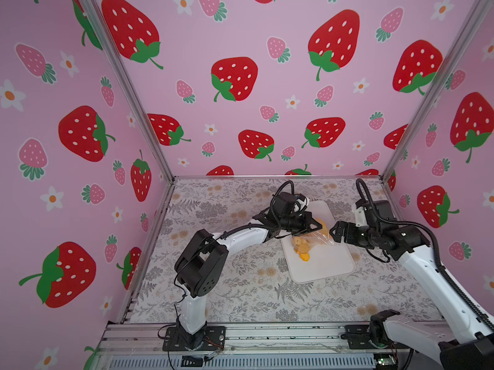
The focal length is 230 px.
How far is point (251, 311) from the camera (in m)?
0.82
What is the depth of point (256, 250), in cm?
96.8
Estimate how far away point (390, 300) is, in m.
0.83
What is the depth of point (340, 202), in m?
1.14
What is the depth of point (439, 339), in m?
0.49
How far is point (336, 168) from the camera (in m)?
1.24
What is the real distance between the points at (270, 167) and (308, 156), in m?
0.21
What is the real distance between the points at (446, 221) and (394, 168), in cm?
43.0
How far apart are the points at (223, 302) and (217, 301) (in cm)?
2.4
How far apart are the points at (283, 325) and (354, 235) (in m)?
0.40
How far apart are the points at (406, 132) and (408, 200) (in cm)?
32.2
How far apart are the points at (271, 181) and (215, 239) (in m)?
0.74
